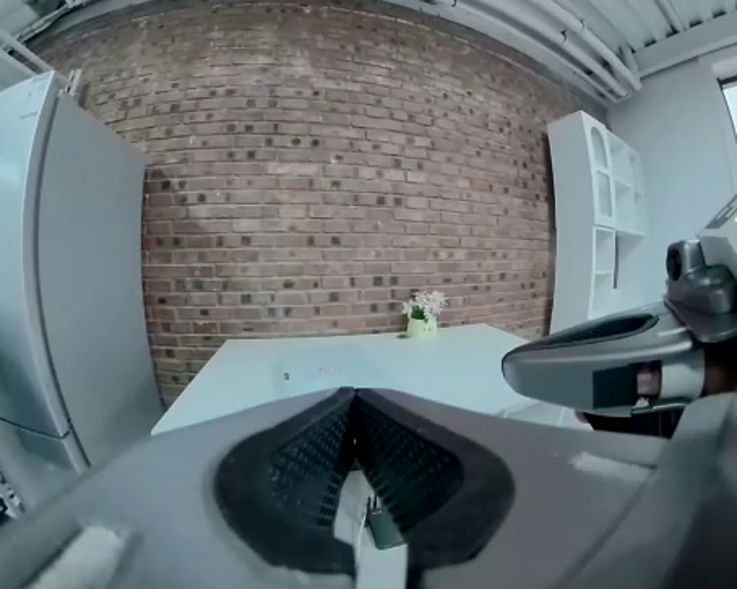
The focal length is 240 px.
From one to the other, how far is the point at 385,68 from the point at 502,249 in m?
1.09

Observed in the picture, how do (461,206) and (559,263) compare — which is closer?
(461,206)

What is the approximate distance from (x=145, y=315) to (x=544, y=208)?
216.9 centimetres

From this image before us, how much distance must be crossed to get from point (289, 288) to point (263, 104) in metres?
0.79

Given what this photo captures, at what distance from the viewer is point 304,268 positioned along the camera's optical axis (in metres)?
0.95

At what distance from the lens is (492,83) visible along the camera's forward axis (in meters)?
1.08

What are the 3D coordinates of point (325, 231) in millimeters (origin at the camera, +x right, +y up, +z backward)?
(-172, 255, -952)

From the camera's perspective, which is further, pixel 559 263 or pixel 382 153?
pixel 559 263

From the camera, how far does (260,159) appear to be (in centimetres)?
82.8

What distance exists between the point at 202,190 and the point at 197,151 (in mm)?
170

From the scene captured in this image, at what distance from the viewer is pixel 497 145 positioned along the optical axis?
44.72 inches

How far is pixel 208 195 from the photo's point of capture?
0.79 meters

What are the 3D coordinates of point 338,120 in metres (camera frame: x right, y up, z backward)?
(-0.119, 0.737, -0.886)

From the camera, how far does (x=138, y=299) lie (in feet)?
2.28

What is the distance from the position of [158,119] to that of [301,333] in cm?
112.0

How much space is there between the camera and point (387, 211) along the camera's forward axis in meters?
1.01

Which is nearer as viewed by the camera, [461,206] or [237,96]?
[237,96]

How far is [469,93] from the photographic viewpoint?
1043 millimetres

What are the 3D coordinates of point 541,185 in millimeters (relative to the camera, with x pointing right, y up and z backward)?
(1082, 644, -1269)

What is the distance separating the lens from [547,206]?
130.5cm

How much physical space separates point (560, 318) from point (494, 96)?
1.36 meters
